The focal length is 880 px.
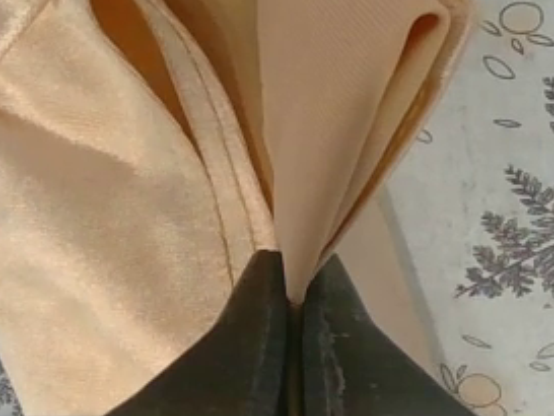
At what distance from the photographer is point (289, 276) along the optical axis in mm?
131

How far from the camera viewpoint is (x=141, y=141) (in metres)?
0.165

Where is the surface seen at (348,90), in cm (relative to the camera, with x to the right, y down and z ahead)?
(1.0, -1.6, 11.7)

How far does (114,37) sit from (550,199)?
0.096 metres

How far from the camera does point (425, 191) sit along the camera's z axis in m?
0.191

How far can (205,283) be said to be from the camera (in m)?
0.174

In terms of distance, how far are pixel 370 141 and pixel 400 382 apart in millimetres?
37

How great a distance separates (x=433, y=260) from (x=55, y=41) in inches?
3.72

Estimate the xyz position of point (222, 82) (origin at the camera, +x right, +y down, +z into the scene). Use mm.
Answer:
(-9, -21, 145)

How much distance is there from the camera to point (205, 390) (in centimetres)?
8.9

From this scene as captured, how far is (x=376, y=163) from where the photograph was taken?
0.120 m

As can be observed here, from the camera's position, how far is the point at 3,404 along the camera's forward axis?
9.91 inches

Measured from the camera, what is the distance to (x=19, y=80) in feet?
0.563

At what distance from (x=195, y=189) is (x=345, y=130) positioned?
5.3 centimetres

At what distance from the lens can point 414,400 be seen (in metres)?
0.085

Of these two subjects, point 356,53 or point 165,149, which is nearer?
point 356,53

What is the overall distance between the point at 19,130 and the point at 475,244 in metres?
0.100

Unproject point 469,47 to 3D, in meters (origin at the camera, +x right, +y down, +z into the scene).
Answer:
(0.039, -0.032, 0.174)

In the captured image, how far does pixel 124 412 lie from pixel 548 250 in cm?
12.9
